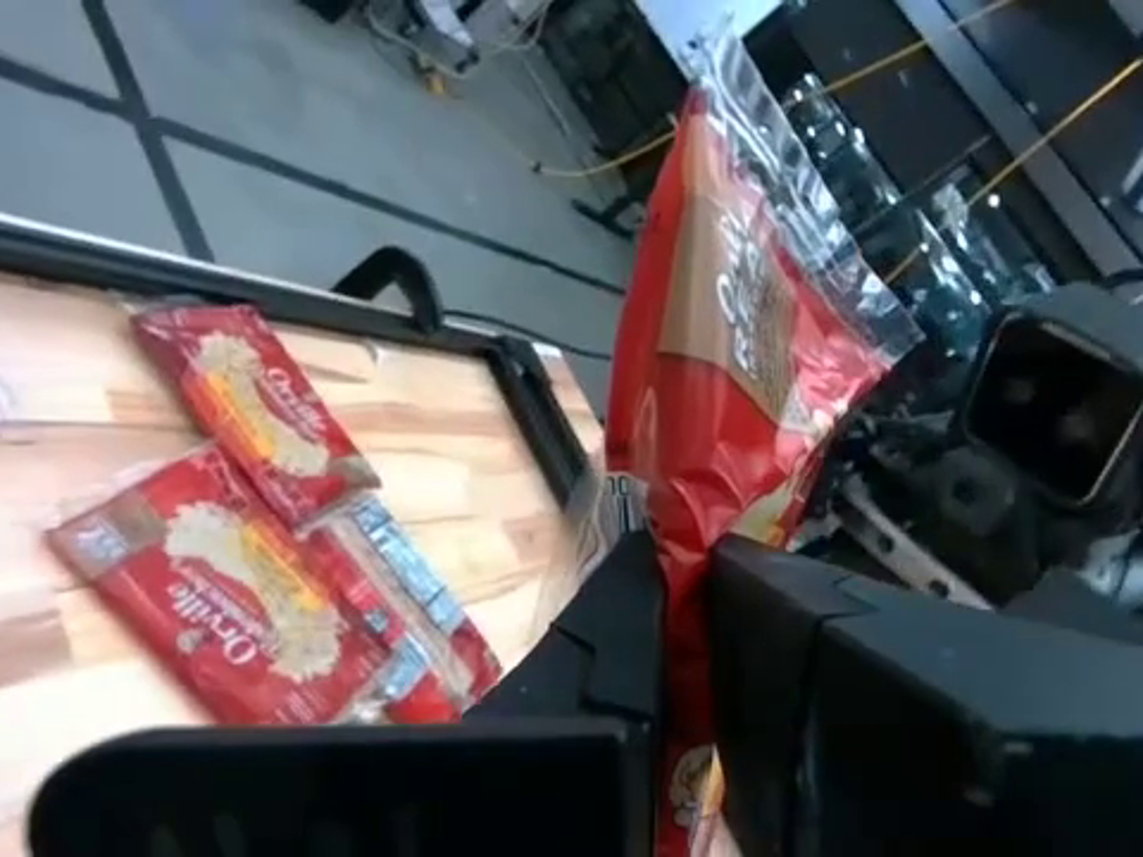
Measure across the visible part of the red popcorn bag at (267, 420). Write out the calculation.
Actual size ≈ 16.0 cm
Opposite edges: (183, 307), (331, 505)
Size in the image = sqrt((331 - 183)^2 + (505 - 307)^2) = 247 px
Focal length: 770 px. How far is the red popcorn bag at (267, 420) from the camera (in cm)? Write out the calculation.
Distance from the camera = focal length * actual size / size in the image = 770 * 16.0 / 247 = 49.9 cm
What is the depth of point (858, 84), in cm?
469.8
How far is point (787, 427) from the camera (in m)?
0.114
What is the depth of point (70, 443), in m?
0.404
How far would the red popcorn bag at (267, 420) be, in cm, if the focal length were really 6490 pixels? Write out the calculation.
Distance from the camera = focal length * actual size / size in the image = 6490 * 16.0 / 247 = 420.4 cm
